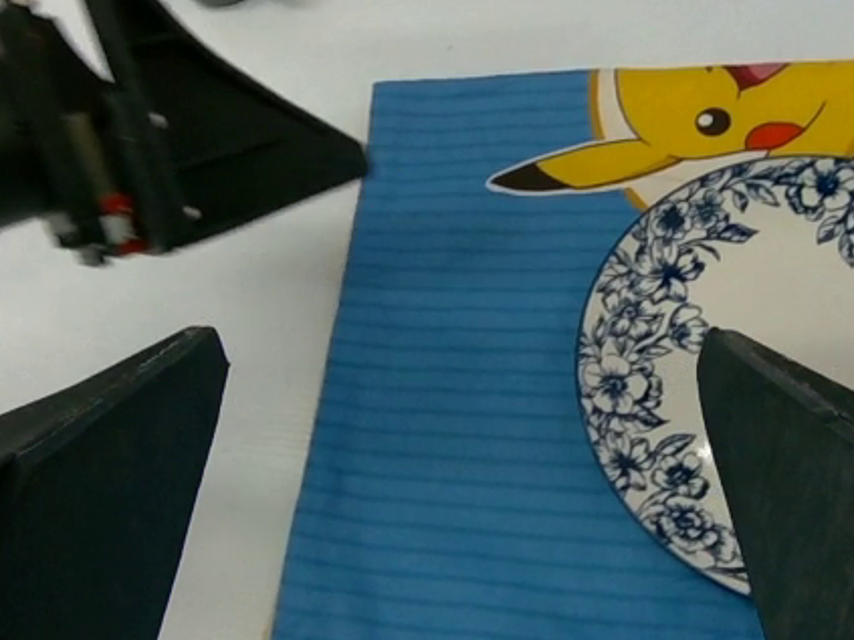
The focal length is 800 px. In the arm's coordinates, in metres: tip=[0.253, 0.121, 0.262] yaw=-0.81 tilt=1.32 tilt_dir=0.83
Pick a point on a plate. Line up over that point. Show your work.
Plate: pixel (846, 265)
Where the gripper would land: (608, 508)
Error right in the picture ≈ 0.125 m
Error up in the picture ≈ 0.109 m
Picture right, in the arm's axes = (cos(yaw), sin(yaw)) = (cos(-0.81), sin(-0.81)) = (0.689, -0.724)
Picture up, in the arm's axes = (-sin(yaw), cos(yaw)) = (0.724, 0.689)
Move = error right · picture right + error up · picture up = 0.125 · (0.689, -0.724) + 0.109 · (0.724, 0.689) = (0.165, -0.015) m
Goal = tip + move = (0.253, 0.121) + (0.165, -0.015) = (0.418, 0.106) m
Length of the move = √(0.165² + (-0.015)²) = 0.166 m
Lined up already (within 0.02 m)? 0.166 ≥ 0.02, so no
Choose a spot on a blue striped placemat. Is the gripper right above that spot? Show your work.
Blue striped placemat: pixel (473, 578)
Where the gripper would land: (608, 508)
Error right in the picture ≈ -0.066 m
Error up in the picture ≈ -0.030 m
Picture right, in the arm's axes = (cos(yaw), sin(yaw)) = (cos(-0.81), sin(-0.81)) = (0.689, -0.724)
Picture up, in the arm's axes = (-sin(yaw), cos(yaw)) = (0.724, 0.689)
Move = error right · picture right + error up · picture up = -0.066 · (0.689, -0.724) + (-0.030) · (0.724, 0.689) = (-0.067, 0.027) m
Goal = tip + move = (0.253, 0.121) + (-0.067, 0.027) = (0.186, 0.148) m
Length of the move = √((-0.067)² + 0.027²) = 0.072 m
Lined up (within 0.02 m)? 0.072 ≥ 0.02, so no
